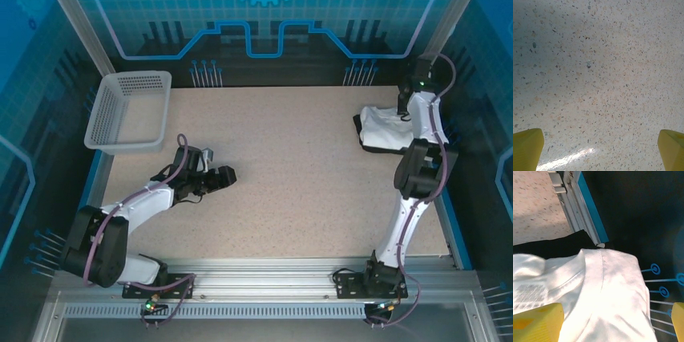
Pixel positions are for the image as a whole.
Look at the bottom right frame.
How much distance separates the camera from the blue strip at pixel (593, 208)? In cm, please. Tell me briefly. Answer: Roughly 28.7 cm from the viewpoint.
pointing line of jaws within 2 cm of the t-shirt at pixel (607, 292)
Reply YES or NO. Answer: NO.
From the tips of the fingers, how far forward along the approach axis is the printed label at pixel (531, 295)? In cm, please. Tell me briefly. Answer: 3.0 cm forward.
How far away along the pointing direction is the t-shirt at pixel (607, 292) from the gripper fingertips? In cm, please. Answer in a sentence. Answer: It's 5.7 cm.
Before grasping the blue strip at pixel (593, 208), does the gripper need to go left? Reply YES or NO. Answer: YES.
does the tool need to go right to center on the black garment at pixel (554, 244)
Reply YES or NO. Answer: NO.
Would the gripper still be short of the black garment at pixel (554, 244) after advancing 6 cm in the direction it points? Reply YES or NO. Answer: YES.
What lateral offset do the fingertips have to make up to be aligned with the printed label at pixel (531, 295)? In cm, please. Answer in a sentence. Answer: It's 7.9 cm to the left.
